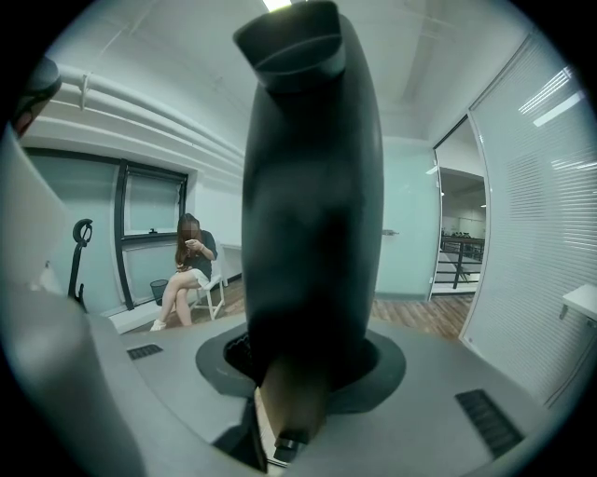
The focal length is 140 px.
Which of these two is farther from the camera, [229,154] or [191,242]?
[229,154]

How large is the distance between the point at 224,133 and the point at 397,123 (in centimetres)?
287.2

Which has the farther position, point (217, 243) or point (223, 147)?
point (217, 243)

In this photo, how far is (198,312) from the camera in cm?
139.1

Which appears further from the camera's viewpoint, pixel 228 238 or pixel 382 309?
pixel 228 238

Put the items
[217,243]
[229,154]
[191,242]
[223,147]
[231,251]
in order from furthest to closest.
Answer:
[231,251]
[217,243]
[229,154]
[223,147]
[191,242]

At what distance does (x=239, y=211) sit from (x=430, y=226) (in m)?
3.186

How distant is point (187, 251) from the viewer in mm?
1224

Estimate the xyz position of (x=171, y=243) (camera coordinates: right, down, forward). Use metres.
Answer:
(-1.823, 0.068, 1.588)

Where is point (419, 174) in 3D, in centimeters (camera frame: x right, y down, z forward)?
(174.9, -94.3, 159.6)

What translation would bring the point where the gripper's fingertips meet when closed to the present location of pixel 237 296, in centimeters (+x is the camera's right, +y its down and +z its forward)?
(-93.6, 82.2, 183.3)

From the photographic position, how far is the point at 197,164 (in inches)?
63.16

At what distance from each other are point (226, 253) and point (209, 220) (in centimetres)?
66.9

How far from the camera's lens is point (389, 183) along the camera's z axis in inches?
69.49

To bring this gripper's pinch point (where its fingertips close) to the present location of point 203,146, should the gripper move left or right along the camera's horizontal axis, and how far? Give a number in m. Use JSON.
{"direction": "left", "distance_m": 1.208}

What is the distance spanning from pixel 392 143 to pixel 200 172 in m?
2.873

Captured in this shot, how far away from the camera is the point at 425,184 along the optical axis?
5.167ft

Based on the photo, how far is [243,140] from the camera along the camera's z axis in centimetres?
227.9

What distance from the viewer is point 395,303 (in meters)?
1.756

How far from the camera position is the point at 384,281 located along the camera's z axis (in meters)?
1.882

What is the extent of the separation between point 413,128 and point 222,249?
12.422 ft

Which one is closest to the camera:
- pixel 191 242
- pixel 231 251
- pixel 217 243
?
pixel 191 242

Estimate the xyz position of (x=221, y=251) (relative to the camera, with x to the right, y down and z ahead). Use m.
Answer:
(-1.307, 0.205, 2.171)

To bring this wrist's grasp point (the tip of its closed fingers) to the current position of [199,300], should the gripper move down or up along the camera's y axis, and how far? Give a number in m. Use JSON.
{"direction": "down", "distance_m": 0.783}

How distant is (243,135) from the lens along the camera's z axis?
2.251 m

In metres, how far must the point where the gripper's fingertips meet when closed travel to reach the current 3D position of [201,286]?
1.508

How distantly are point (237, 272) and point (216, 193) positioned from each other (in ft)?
4.931
